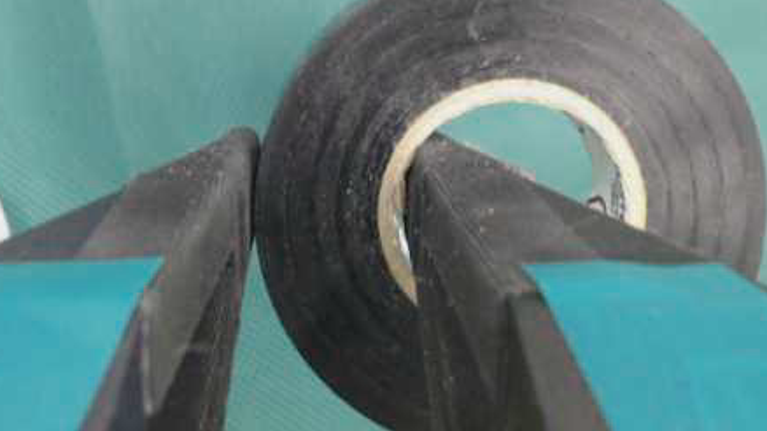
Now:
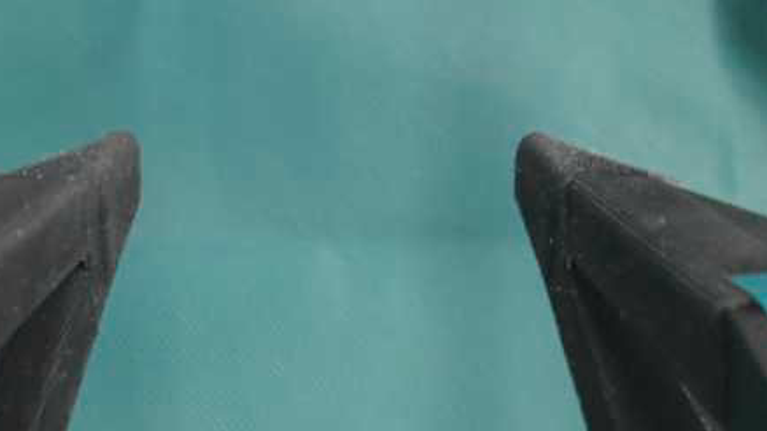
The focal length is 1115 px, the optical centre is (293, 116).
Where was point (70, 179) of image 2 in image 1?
on the gripper
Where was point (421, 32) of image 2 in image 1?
out of view
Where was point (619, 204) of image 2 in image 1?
on the gripper
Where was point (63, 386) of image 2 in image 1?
on the gripper
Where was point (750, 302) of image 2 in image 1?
on the gripper
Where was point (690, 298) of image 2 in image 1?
on the gripper
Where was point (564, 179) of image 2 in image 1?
on the gripper
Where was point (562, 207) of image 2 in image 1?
on the gripper
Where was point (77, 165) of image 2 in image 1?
on the gripper
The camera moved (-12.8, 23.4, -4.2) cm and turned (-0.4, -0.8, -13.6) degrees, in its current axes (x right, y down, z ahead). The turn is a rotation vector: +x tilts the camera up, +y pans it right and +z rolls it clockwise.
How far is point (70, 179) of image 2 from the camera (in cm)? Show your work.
Same point in image 1: it moves with the camera, so can't triangulate
Depth ≈ 13.6 cm
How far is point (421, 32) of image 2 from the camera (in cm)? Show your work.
Same point in image 1: out of view, so can't triangulate
Depth ≈ 25.1 cm
